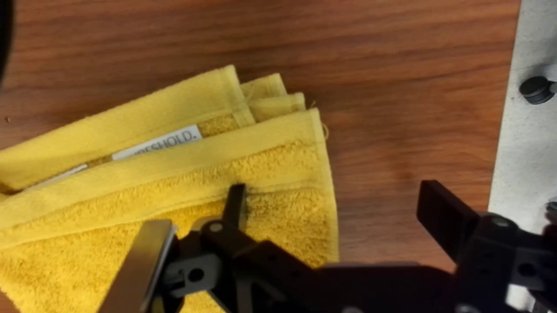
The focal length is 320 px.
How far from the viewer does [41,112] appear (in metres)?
0.18

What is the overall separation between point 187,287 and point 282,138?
0.07 metres

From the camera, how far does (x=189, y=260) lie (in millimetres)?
109

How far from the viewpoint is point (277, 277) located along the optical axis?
8.2cm

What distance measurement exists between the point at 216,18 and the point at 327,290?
14.0 centimetres

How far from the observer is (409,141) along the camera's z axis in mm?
191

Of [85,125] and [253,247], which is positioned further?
[85,125]

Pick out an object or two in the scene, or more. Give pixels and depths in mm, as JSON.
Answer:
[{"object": "towel", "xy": [278, 169], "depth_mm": 155}]

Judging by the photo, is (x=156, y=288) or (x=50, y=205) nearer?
(x=156, y=288)

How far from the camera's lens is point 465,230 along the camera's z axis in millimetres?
124

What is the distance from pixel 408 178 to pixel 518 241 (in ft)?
0.31

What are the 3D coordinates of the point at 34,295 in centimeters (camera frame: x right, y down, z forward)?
(-13.4, 7.6, 17.6)

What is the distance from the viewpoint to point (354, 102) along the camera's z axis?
181 mm

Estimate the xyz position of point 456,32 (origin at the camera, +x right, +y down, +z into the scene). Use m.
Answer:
(0.092, -0.065, 0.166)

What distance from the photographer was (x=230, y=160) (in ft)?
0.51

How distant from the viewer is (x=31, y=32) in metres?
0.16

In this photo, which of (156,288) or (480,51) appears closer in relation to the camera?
(156,288)

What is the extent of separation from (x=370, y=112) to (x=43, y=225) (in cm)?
18.7
